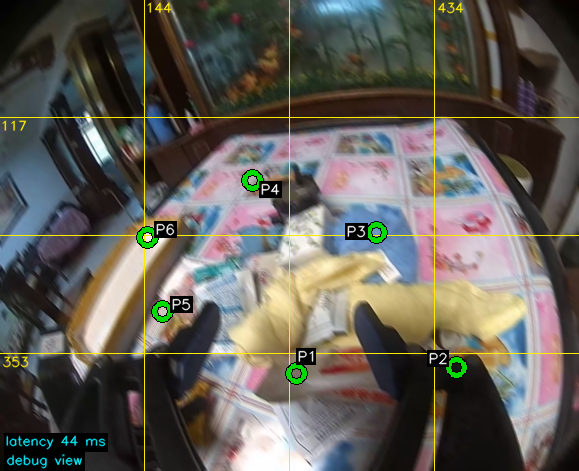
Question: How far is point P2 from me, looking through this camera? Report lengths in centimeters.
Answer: 6 centimetres

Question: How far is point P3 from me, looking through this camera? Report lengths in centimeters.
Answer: 21 centimetres

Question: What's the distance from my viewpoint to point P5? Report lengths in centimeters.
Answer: 28 centimetres

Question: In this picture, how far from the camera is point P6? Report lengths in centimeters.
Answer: 43 centimetres

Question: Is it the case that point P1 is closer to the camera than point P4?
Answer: yes

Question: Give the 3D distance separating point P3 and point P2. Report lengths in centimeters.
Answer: 16 centimetres

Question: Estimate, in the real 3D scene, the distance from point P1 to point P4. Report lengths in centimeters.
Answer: 40 centimetres

